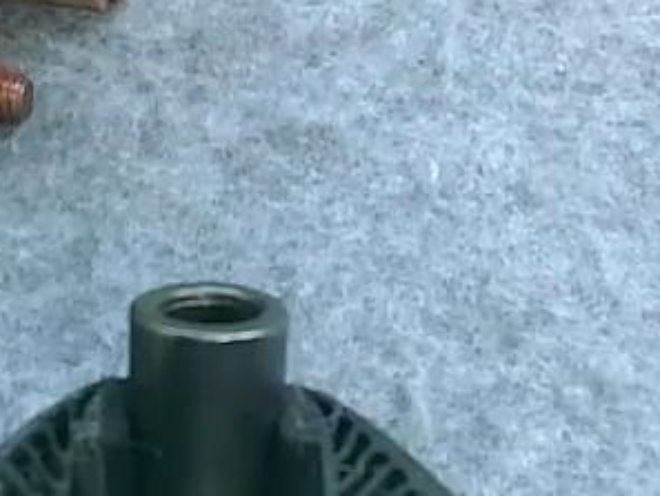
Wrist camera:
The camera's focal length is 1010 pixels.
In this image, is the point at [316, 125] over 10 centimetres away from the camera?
yes
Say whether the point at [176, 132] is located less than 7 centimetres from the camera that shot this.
no
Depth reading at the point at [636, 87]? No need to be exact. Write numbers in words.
eighteen centimetres
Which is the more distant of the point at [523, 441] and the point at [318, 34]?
the point at [318, 34]
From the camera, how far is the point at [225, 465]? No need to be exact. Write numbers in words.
eleven centimetres
